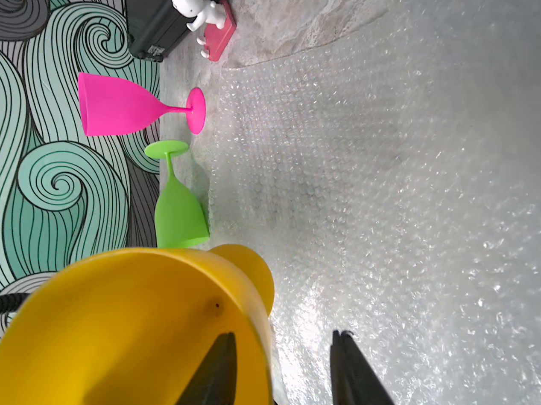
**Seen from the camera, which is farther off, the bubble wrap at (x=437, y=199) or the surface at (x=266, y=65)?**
It would be the surface at (x=266, y=65).

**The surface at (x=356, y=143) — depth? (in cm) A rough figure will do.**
About 25 cm.

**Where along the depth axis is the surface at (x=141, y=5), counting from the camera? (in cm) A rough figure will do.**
Roughly 49 cm.

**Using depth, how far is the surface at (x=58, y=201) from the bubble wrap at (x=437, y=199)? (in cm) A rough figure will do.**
Straight line: 71 cm.

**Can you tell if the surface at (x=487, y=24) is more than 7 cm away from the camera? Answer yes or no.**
Yes.

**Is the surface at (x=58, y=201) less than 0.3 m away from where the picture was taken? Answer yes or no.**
No.

